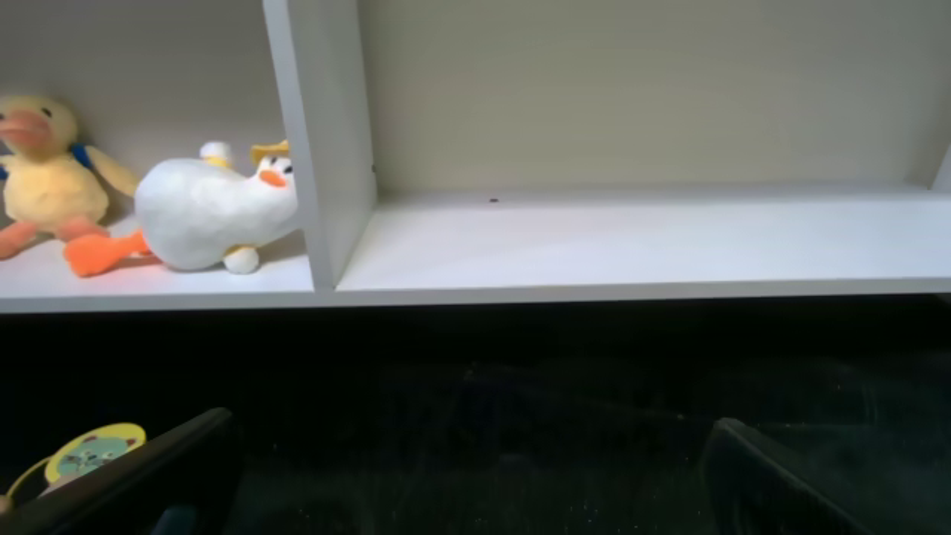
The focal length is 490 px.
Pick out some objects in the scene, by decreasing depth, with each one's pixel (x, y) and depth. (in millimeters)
yellow duck plush toy: [52, 186], 379 mm
white duck plush toy: [201, 213], 317 mm
yellow round cartoon tag: [97, 448], 306 mm

